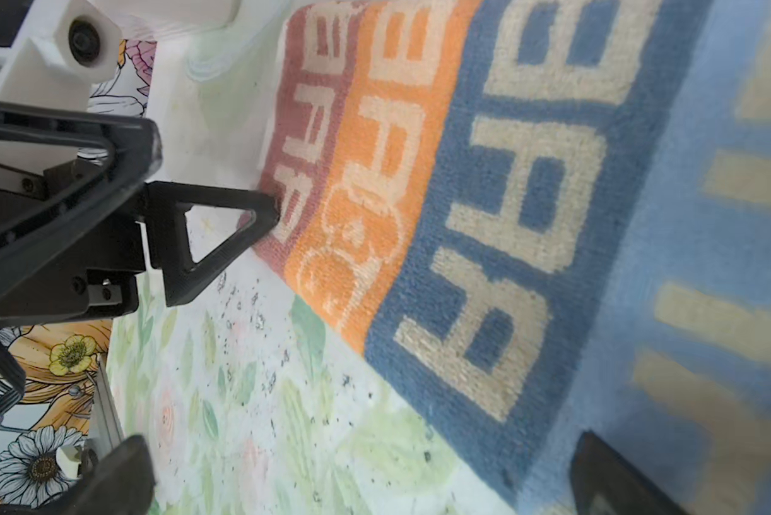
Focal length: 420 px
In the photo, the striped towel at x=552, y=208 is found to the right of the gripper.
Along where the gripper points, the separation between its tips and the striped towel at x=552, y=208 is 4 cm.
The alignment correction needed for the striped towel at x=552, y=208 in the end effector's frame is 5 cm right and 4 cm up.
